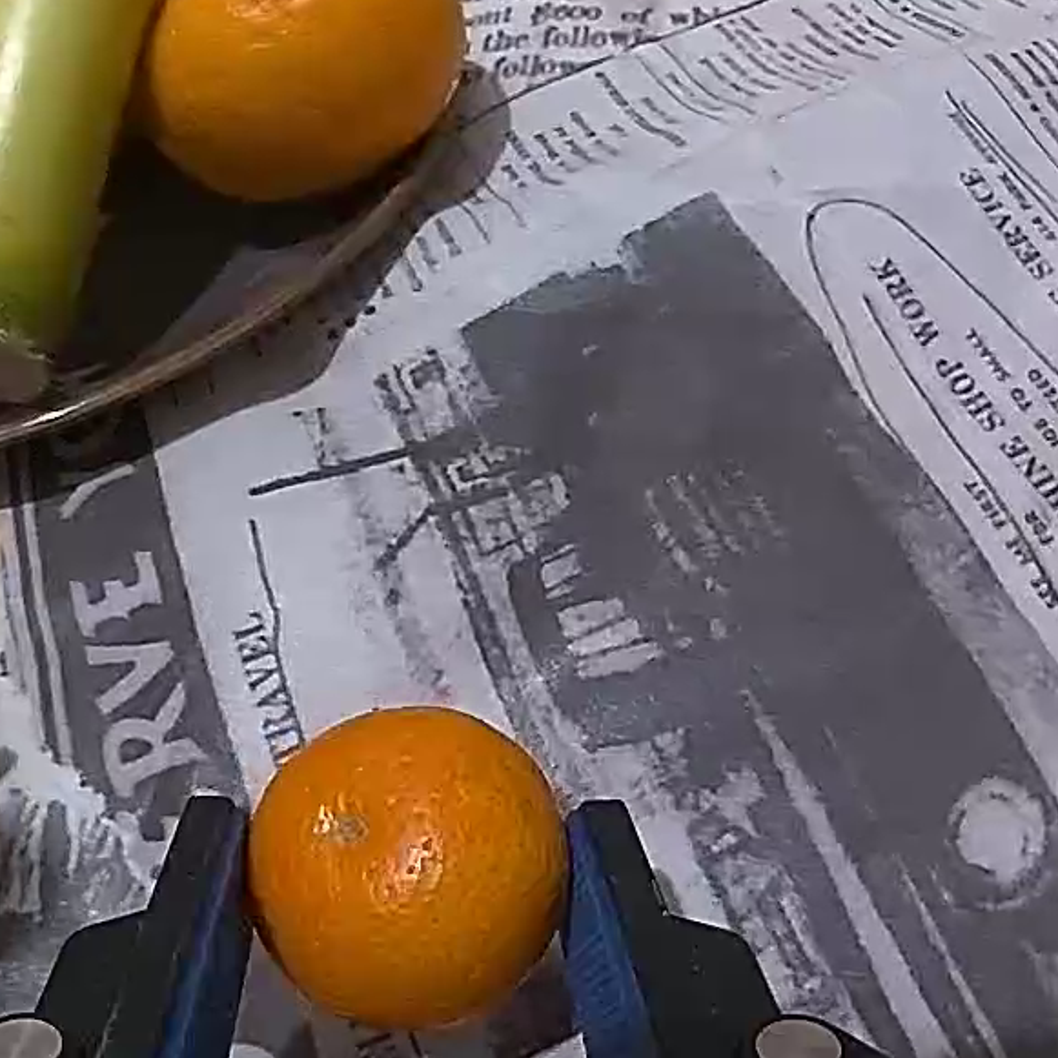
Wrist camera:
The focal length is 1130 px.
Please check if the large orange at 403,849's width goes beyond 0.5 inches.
yes
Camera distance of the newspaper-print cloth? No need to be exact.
In this image, the depth of the newspaper-print cloth is roughly 6 inches.
